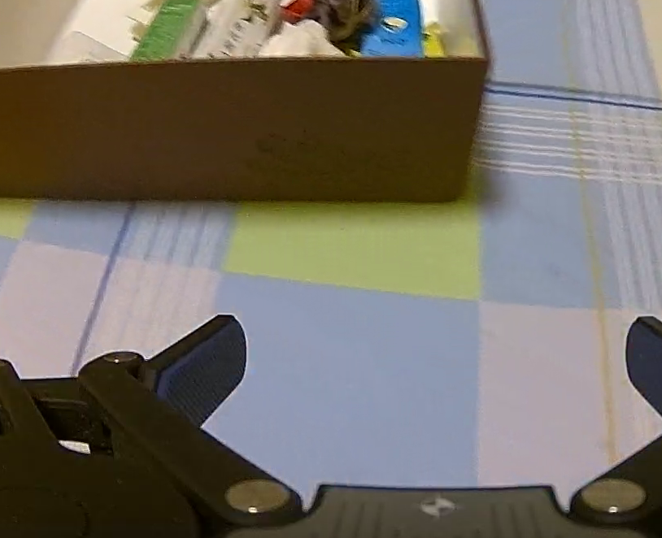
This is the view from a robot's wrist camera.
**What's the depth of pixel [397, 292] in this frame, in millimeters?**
Around 341 mm

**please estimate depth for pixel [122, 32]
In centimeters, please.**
Around 47 cm

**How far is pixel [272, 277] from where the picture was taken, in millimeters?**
Around 351 mm

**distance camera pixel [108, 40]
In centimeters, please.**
Around 47 cm

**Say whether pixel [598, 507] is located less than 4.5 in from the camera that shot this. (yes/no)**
Yes

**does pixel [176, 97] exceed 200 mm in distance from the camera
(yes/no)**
Yes

